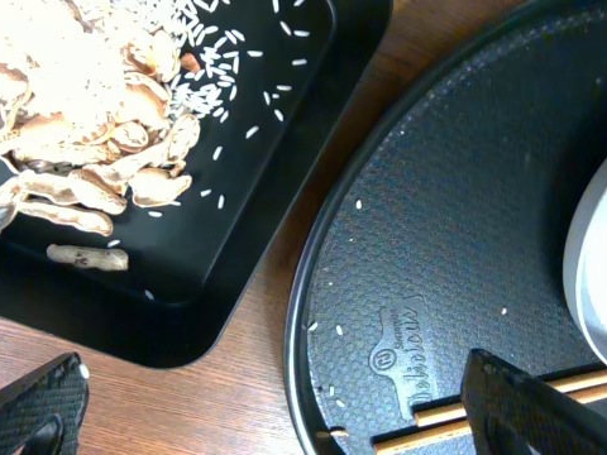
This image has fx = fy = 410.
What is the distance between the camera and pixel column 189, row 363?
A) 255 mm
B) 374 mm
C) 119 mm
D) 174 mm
D
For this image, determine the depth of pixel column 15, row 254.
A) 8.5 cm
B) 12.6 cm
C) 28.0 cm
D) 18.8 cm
D
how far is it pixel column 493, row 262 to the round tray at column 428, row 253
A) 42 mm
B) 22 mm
A
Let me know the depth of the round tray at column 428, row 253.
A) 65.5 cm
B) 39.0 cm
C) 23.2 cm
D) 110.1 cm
C
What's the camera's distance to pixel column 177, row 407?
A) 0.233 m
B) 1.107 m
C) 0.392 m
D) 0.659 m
A
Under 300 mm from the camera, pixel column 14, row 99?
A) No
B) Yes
B
